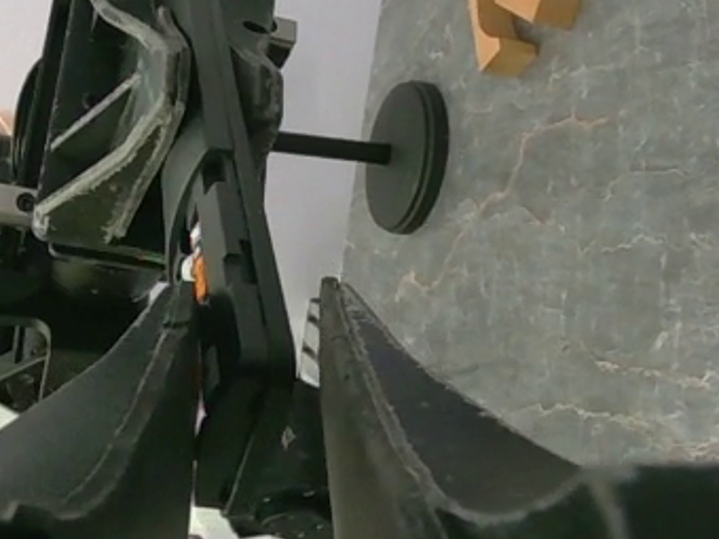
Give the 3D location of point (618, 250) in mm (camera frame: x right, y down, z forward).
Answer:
(124, -10, 457)

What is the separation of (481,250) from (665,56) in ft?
0.601

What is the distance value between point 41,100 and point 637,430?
30.3 centimetres

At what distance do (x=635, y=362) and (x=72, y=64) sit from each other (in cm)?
29.8

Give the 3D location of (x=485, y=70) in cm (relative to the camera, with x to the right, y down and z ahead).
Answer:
(7.4, -12.0, 55.1)

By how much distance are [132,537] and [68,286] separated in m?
0.289

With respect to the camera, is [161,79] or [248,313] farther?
[161,79]

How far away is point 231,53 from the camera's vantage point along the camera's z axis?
201 mm

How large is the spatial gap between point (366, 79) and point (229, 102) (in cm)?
67.1

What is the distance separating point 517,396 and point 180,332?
16.97 inches

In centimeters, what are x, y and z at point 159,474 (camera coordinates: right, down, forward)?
(-2.1, 2.1, 9.7)

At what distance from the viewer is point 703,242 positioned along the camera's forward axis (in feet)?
1.331

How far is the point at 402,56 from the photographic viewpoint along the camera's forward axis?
0.728 m

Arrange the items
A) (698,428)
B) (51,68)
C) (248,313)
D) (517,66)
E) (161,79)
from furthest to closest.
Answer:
(517,66) > (698,428) > (51,68) > (161,79) > (248,313)

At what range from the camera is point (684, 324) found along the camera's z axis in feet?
1.354

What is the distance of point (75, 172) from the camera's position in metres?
0.238

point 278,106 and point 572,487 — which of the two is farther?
point 278,106

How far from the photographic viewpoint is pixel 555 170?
51.4 centimetres

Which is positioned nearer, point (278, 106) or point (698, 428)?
point (278, 106)

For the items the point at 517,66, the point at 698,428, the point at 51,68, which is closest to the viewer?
the point at 51,68

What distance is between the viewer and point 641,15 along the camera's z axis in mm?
455

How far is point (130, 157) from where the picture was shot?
0.198 m

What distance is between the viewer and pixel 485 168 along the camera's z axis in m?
0.589
